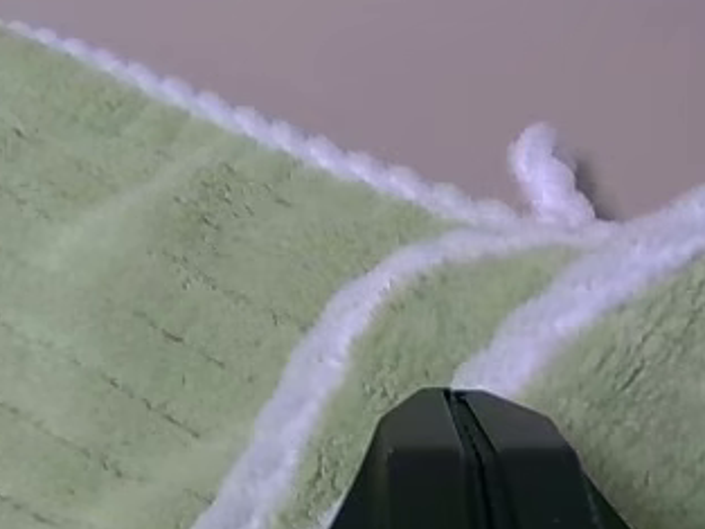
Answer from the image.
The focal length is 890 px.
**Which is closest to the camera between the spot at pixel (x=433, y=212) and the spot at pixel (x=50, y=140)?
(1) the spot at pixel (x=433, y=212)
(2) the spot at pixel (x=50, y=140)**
1

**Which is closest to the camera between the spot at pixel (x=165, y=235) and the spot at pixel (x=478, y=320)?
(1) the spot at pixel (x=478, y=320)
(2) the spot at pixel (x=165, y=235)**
1

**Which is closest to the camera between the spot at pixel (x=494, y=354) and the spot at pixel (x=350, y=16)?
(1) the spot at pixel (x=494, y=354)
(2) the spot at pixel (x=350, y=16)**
1

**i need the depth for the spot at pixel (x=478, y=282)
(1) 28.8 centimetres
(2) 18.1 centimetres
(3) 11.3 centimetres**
3

